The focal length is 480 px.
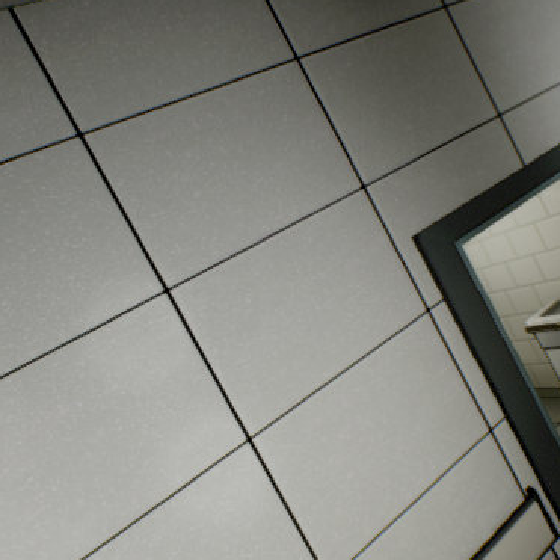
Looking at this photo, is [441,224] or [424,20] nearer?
[441,224]

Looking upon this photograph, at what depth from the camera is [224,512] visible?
50.1 inches

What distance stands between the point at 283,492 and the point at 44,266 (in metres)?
0.92

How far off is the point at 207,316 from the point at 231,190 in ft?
1.32

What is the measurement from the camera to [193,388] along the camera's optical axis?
131 cm

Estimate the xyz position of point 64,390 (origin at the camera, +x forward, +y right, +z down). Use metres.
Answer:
(1.14, -0.55, 0.28)

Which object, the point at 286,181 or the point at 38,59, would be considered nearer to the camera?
the point at 38,59

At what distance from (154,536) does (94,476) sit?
0.23 m

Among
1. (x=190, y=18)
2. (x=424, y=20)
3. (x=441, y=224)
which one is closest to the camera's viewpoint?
(x=190, y=18)

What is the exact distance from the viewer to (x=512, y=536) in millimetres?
1694

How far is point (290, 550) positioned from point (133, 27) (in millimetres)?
1599

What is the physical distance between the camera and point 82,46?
137 cm

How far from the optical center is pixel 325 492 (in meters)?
1.44

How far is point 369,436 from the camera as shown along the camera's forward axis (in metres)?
1.55

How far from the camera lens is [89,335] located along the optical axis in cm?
120

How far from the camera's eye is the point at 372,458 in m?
1.54

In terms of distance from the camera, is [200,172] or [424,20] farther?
[424,20]

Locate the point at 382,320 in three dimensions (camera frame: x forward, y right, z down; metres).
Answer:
(1.68, 0.33, 0.14)

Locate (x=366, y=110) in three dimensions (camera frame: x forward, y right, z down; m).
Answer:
(1.84, 0.29, -0.59)

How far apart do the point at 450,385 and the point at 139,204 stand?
1.22 metres

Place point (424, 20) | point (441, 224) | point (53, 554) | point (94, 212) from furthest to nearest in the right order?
point (424, 20) > point (441, 224) > point (94, 212) > point (53, 554)

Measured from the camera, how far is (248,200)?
1524mm

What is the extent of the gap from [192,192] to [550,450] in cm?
161
